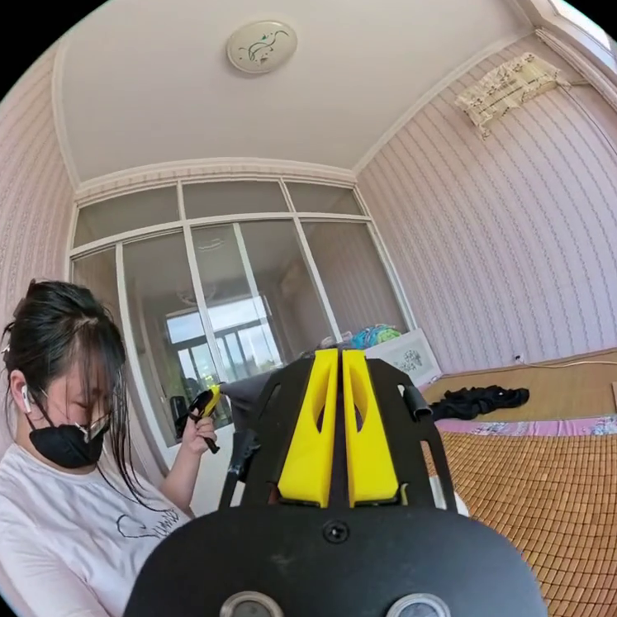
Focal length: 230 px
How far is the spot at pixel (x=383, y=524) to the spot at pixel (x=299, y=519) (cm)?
2.0cm
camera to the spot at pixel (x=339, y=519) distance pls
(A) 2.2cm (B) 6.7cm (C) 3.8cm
(C) 3.8cm
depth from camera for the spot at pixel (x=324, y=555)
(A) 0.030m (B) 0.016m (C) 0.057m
(A) 0.030m
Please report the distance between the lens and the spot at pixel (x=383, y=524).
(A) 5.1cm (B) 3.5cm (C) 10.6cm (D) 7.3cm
(B) 3.5cm
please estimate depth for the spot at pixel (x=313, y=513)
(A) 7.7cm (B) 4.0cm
(B) 4.0cm
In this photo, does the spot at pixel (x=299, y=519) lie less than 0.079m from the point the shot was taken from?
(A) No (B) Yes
(B) Yes
